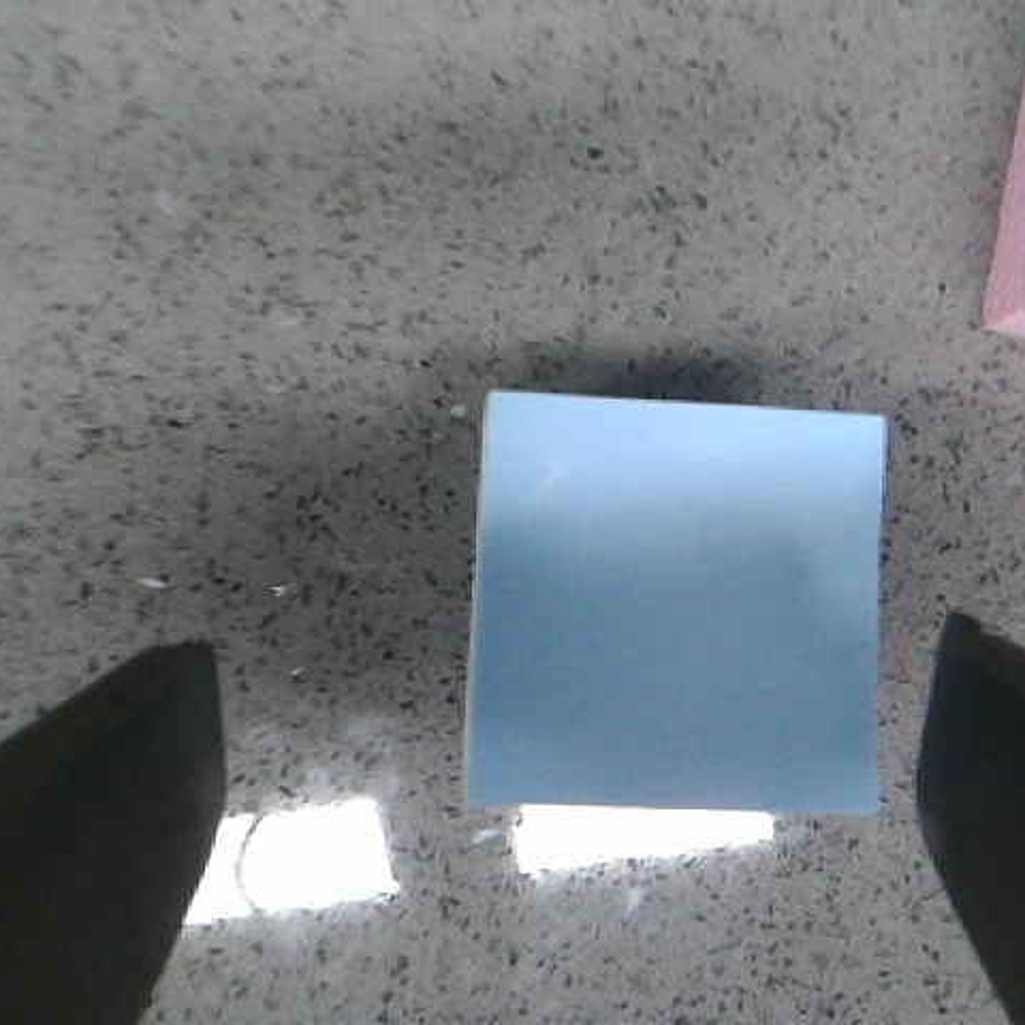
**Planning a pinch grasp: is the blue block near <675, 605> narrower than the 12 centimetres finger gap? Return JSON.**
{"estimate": true}

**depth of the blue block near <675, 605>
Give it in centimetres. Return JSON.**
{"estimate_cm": 15.4}

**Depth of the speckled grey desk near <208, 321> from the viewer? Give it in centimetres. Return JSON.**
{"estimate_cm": 21.0}

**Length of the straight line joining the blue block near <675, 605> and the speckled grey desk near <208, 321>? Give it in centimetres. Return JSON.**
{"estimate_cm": 11.5}

